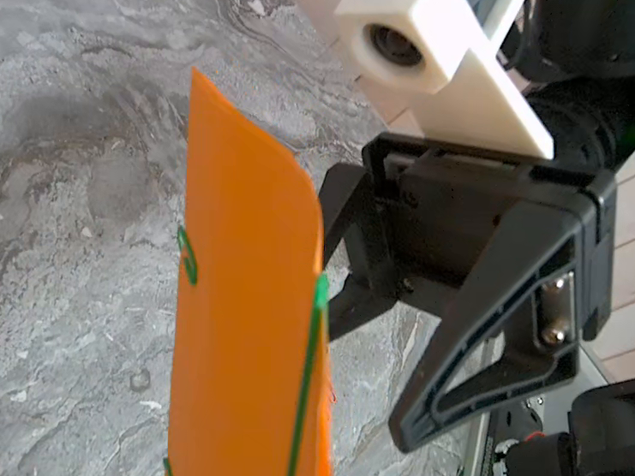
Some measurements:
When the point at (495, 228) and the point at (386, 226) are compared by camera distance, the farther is the point at (386, 226).
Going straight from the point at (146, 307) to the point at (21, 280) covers 6.8 cm.
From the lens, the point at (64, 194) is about 32.3 cm away.
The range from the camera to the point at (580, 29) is 20.7 cm.
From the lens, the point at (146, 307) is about 33.0 cm away.
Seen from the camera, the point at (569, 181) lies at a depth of 19.3 cm.
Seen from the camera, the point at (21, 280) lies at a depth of 28.8 cm.
